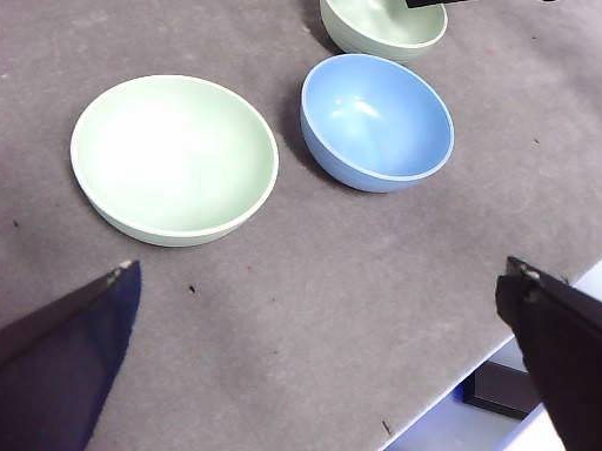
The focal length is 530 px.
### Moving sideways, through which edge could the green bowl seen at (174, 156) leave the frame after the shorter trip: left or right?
left

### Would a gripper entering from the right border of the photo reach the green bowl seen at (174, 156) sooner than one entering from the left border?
no

